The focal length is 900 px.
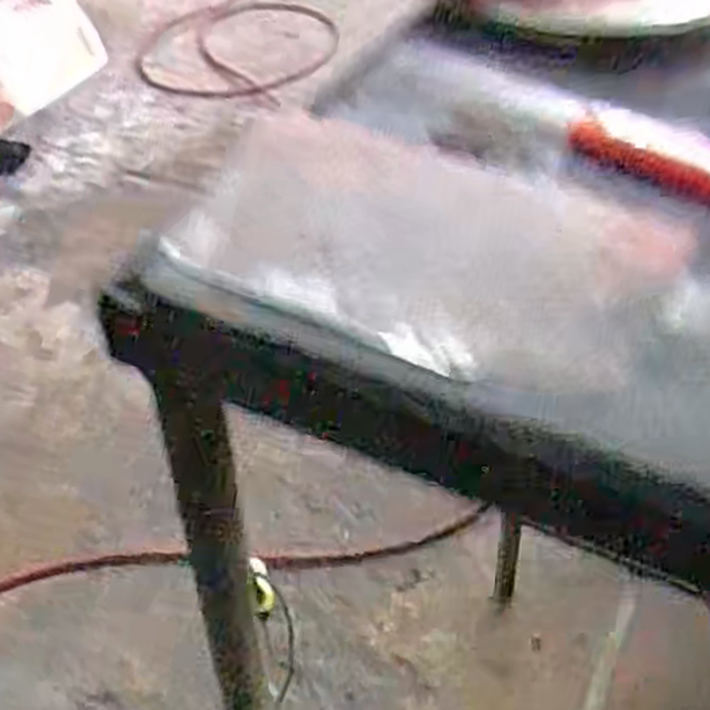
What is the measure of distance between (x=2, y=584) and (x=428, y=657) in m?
0.634

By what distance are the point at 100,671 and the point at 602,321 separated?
1119mm

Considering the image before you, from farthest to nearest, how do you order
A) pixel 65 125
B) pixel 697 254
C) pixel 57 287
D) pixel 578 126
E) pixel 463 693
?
pixel 65 125, pixel 57 287, pixel 463 693, pixel 578 126, pixel 697 254

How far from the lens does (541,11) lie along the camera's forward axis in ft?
1.312

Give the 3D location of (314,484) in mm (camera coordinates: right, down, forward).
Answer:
(-62, 202, 1400)

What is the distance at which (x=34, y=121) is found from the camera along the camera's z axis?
7.223 feet

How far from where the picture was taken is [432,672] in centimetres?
117.4

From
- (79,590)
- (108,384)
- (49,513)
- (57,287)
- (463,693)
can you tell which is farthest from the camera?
(57,287)

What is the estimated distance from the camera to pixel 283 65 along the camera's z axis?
2517 mm

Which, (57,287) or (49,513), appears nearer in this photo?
(49,513)

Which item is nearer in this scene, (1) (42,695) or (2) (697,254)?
(2) (697,254)

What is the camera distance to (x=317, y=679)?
1.181 m

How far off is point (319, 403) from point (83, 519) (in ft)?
4.083

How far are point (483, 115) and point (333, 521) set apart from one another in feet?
3.562

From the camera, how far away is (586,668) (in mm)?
1127

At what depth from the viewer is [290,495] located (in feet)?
4.597

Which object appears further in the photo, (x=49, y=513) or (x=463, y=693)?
(x=49, y=513)

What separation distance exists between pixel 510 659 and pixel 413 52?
0.954 metres

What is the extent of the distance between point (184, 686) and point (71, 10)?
191.8 cm

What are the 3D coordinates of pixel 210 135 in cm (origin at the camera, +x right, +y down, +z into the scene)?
(-36.1, -54.9, 229.9)

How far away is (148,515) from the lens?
1.392 meters

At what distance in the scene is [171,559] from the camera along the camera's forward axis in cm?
132.5

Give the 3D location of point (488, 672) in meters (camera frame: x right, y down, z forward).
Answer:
(0.175, 0.415, 1.164)
